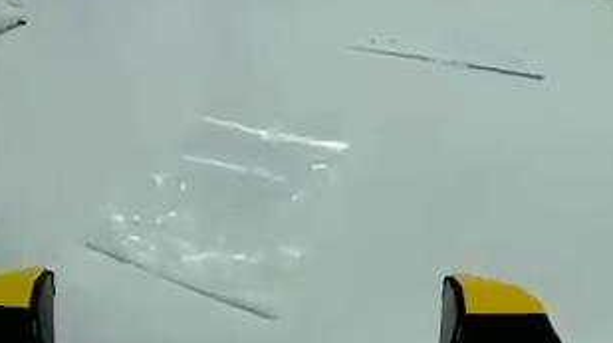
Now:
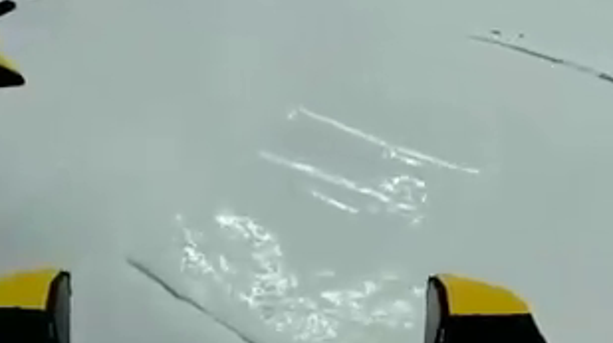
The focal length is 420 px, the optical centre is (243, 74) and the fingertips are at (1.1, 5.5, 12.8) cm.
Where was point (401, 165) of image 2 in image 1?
[296, 153]
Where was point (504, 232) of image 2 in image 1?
[385, 195]
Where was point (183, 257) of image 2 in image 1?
[125, 234]
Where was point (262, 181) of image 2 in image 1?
[182, 174]
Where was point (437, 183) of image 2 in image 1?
[328, 165]
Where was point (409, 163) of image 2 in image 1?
[302, 151]
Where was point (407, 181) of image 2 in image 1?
[303, 165]
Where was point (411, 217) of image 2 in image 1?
[307, 191]
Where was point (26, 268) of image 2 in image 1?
[10, 268]
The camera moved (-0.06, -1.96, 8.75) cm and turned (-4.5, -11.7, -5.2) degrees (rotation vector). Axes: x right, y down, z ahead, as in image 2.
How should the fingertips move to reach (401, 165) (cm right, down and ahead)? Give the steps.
In image 1: (296, 153)
Lens distortion: too large to triangulate
Depth by eye ≈ 30.3 cm
Right of the camera ≈ 12.2 cm
Down from the camera ≈ 7.1 cm
From the fingertips = (right, down, depth) − fingertips = (12.2, 7.1, 30.3) − (1.1, 5.5, 12.8) = (11.1, 1.6, 17.5) cm
Would the fingertips close on that exact spot? no
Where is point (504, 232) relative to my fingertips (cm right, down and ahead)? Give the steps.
In image 1: (385, 195)
Lens distortion: too large to triangulate
Depth by eye ≈ 22.8 cm
Right of the camera ≈ 17.6 cm
Down from the camera ≈ 10.7 cm
From the fingertips = (right, down, depth) − fingertips = (17.6, 10.7, 22.8) − (1.1, 5.5, 12.8) = (16.5, 5.2, 10.0) cm
Would the fingertips close on that exact spot? no
